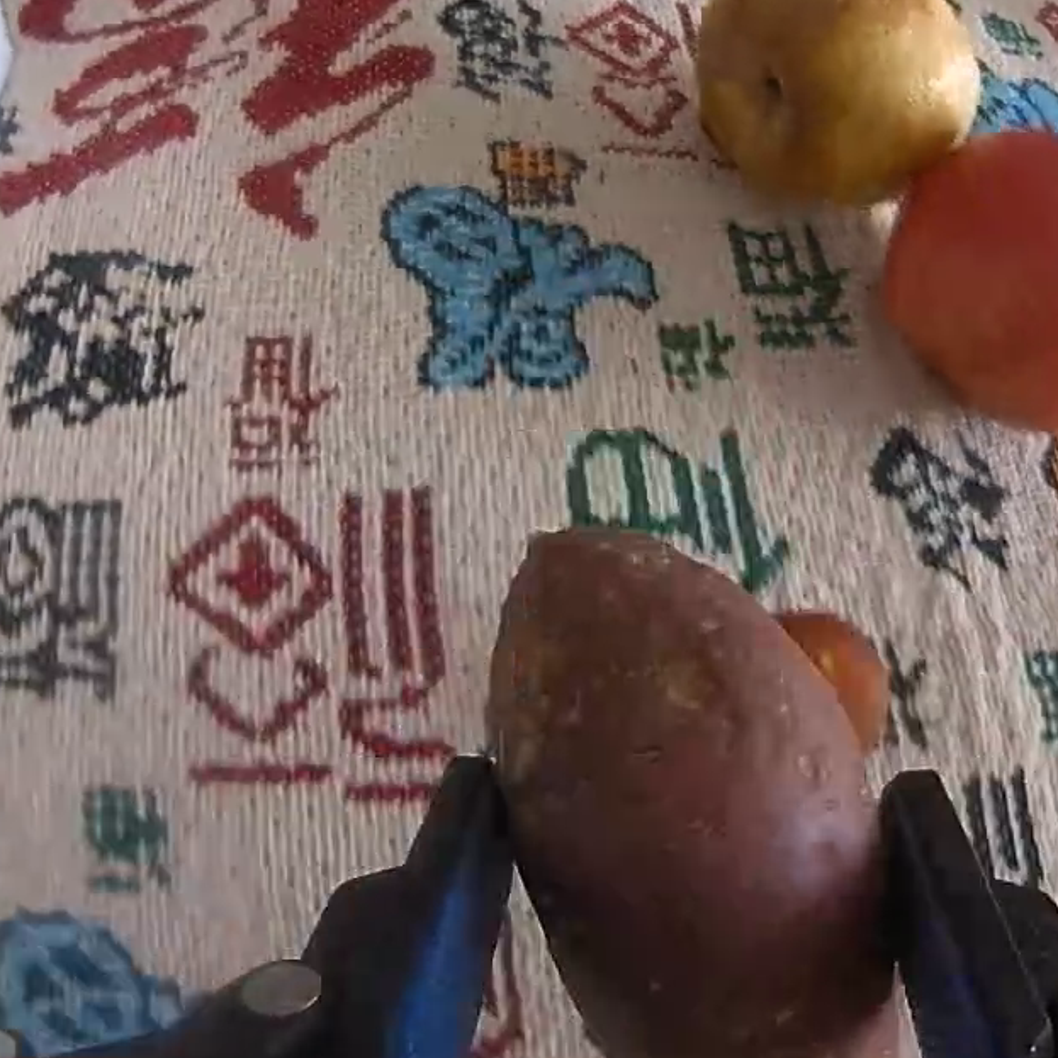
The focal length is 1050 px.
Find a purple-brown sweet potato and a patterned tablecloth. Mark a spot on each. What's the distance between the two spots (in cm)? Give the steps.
Purple-brown sweet potato: pixel (686, 844), depth ≈ 9.4 cm
Patterned tablecloth: pixel (296, 352), depth ≈ 20.7 cm
Difference across the image ≈ 10.5 cm
Depth difference = 20.7 − 9.4 = 11.3 cm
Straight-line distance = √(difference across the image² + depth difference²) = √(10.5² + 11.3²) = 15.4 cm
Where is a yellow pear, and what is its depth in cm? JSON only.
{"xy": [839, 72], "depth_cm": 21.0}
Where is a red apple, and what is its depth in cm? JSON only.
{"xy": [1035, 275], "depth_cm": 20.2}
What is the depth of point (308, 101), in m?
0.24
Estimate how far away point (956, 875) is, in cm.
9.4
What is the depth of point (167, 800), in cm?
16.4
